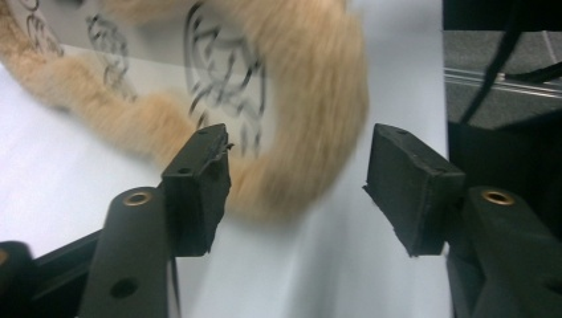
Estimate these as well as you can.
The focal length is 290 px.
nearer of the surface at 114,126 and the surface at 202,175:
the surface at 202,175
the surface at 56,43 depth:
210 mm
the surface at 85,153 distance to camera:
198 mm
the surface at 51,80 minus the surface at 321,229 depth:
66 mm
